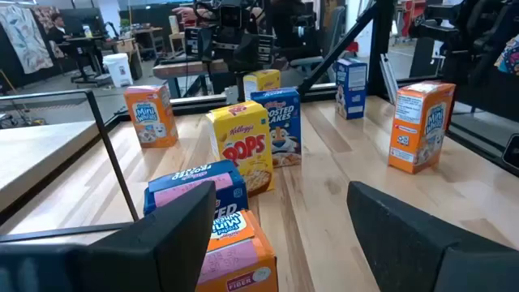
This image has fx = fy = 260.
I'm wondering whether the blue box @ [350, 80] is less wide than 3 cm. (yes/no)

No.

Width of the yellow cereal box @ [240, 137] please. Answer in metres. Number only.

0.08

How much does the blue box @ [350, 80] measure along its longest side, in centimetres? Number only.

13

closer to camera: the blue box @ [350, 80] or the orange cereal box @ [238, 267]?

orange cereal box

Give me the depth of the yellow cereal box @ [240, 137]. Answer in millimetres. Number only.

337

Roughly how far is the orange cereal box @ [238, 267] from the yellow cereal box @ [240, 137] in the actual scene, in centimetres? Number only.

20

